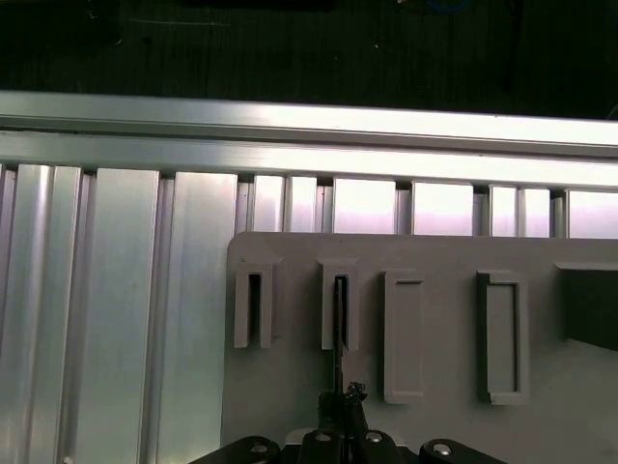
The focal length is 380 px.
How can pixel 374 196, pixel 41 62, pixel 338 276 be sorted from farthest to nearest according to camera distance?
pixel 41 62 → pixel 374 196 → pixel 338 276

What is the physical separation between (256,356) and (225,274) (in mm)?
42

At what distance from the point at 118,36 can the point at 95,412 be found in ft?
3.464

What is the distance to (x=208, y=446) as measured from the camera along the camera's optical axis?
182 mm

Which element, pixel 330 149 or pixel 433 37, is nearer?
pixel 330 149

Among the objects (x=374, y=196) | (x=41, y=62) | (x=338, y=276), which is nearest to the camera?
(x=338, y=276)

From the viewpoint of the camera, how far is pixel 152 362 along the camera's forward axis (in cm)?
18.4

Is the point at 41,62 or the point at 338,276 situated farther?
the point at 41,62

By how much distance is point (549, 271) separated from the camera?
0.185 m

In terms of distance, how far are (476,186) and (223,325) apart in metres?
0.143

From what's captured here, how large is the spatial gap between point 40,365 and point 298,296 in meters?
0.130

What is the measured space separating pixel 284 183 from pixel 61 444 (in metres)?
0.166

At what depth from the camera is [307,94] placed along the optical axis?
38.11 inches

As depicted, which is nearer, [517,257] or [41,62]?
[517,257]

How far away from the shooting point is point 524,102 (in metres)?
0.989

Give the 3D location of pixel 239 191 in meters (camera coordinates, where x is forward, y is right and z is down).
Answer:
(0.190, -0.034, -0.022)

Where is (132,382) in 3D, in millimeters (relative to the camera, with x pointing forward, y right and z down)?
(183, -84, 70)

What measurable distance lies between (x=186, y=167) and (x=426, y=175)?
4.69 inches

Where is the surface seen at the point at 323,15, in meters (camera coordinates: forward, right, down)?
(0.982, 0.040, -0.571)

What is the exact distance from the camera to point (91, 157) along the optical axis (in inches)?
7.42

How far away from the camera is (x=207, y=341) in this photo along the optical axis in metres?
0.184

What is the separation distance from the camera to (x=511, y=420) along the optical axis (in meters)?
0.180

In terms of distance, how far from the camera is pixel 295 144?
19.1 cm
